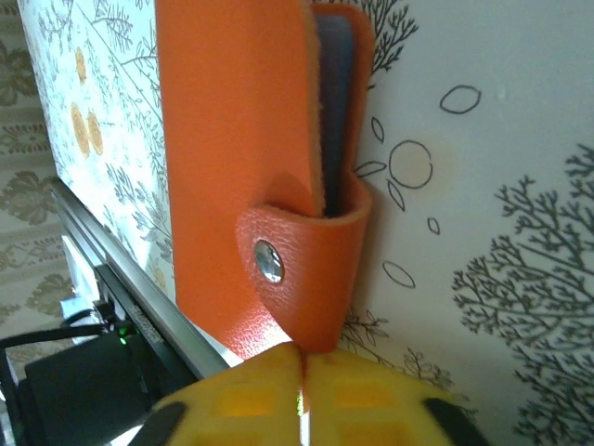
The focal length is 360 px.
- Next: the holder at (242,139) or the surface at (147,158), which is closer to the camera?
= holder at (242,139)
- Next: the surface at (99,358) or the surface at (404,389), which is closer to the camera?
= surface at (404,389)
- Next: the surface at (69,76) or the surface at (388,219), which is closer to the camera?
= surface at (388,219)
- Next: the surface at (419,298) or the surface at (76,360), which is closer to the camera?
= surface at (419,298)
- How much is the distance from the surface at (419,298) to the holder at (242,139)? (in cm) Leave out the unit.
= 5.1
